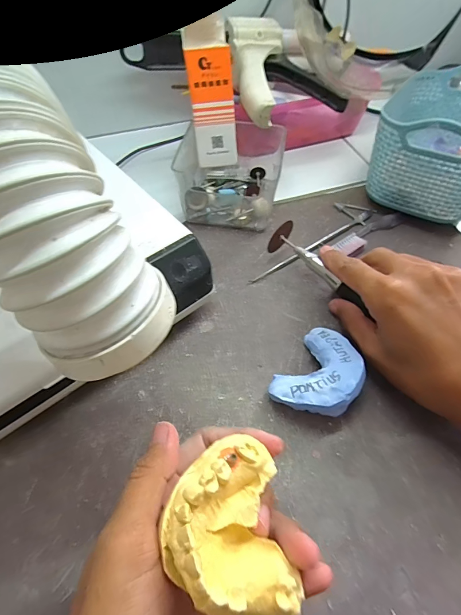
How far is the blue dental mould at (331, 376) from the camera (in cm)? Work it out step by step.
Endpoints: (345, 337), (290, 407)
Real size ≈ 6.3 cm
Size in the image = √((345 − 290)² + (407 − 337)²) = 89 px
Focal length ≈ 360 px
Distance from the camera = focal length × real size ÷ size in the image = 360 × 6.3 ÷ 89 = 25.5 cm
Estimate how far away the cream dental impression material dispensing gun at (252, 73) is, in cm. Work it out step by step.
Endpoints: (254, 17), (269, 126)
Real size ≈ 11.5 cm
Size in the image = √((269 − 254)² + (126 − 17)²) = 110 px
Distance from the camera = focal length × real size ÷ size in the image = 360 × 11.5 ÷ 110 = 37.6 cm
